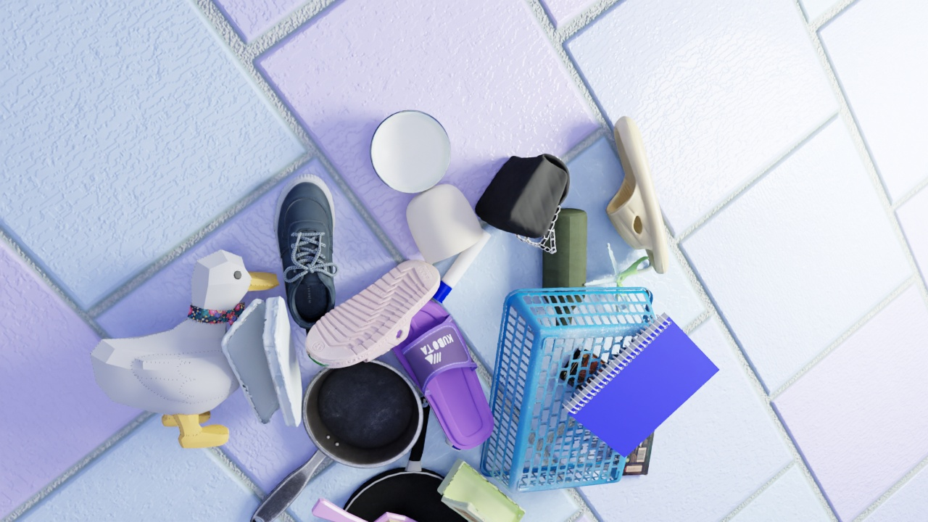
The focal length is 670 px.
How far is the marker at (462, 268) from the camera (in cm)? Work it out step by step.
Opposite edges: (485, 231), (435, 299)
Physical size across the line of sight ≈ 13.4 cm
Size in the image = √((485 - 435)² + (299 - 231)²) = 84 px
Depth = focal length · physical size / size in the image = 670 · 13.4 / 84 = 106.9 cm
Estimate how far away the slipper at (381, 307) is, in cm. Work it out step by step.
Opposite edges: (312, 360), (439, 274)
Physical size across the line of sight ≈ 22.6 cm
Size in the image = √((439 - 312)² + (360 - 274)²) = 153 px
Depth = focal length · physical size / size in the image = 670 · 22.6 / 153 = 99.0 cm
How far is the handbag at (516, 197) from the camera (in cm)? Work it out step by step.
Opposite edges: (474, 208), (556, 247)
Physical size across the line of sight ≈ 13.6 cm
Size in the image = √((556 - 474)² + (247 - 208)²) = 91 px
Depth = focal length · physical size / size in the image = 670 · 13.6 / 91 = 100.1 cm
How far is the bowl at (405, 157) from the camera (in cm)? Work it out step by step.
Opposite edges: (410, 110), (410, 193)
Physical size across the line of sight ≈ 12.2 cm
Size in the image = 193 - 110 = 83 px
Depth = focal length · physical size / size in the image = 670 · 12.2 / 83 = 98.5 cm
